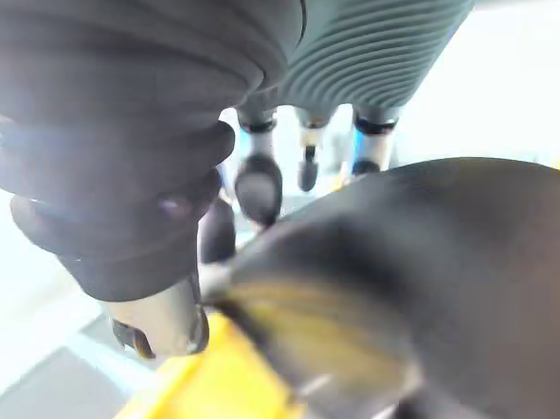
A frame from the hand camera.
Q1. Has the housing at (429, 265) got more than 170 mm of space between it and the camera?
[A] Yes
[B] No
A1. B

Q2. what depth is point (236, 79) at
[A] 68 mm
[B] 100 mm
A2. A

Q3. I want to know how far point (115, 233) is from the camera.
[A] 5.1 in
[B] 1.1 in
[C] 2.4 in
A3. C

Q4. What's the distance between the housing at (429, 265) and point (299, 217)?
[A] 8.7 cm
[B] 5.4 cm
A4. B

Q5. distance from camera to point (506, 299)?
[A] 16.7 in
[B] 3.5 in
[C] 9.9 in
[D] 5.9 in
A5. B

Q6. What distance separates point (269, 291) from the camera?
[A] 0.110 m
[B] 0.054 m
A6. A

